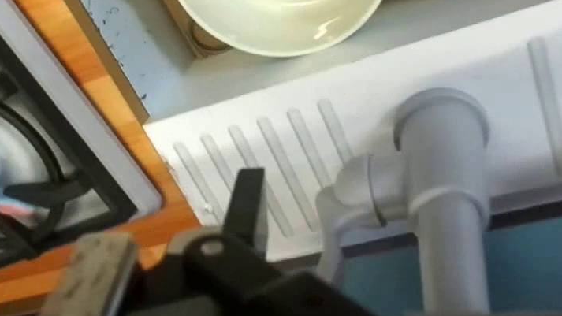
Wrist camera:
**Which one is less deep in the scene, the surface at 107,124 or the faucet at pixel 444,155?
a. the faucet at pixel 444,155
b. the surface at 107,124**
a

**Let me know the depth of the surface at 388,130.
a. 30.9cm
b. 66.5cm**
a

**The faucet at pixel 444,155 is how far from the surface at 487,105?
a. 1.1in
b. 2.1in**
b

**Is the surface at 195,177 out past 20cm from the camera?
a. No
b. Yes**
b

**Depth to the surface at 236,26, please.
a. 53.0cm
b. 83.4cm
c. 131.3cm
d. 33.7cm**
d

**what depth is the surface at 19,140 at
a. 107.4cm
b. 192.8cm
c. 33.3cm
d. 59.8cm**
c

